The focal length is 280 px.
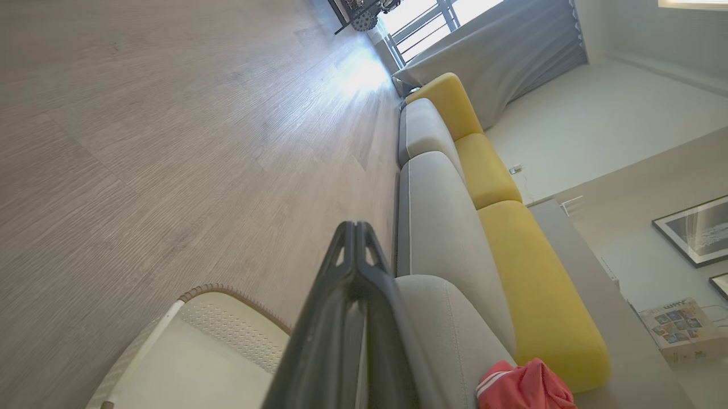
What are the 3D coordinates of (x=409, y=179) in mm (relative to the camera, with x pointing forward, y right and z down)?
(1610, 273, -93)

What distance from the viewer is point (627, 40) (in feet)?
8.538

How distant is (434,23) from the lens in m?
3.177

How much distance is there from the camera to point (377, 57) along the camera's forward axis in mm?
3036

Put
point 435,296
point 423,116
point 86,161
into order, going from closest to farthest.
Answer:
1. point 86,161
2. point 435,296
3. point 423,116

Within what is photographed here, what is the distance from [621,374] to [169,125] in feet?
5.990

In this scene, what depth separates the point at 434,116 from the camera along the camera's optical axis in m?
2.271

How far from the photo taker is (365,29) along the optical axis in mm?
2785

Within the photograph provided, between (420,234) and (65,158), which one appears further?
(420,234)

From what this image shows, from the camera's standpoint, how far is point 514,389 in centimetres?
45.9

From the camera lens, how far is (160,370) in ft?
1.193

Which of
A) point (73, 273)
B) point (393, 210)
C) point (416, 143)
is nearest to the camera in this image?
point (73, 273)

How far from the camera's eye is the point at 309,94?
4.027 feet

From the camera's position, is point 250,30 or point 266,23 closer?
point 250,30

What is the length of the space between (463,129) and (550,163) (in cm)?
82.0

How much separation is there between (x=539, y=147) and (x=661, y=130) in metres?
0.807

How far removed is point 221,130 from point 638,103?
10.142 feet

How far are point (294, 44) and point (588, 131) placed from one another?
2.427 meters

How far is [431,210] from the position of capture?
1.281m

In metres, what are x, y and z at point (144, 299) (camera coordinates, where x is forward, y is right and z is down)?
(0.423, -0.339, 0.163)

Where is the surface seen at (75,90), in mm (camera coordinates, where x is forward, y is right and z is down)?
(451, -492, -182)

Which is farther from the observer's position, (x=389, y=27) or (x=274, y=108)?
(x=389, y=27)

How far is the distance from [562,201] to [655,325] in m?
0.971
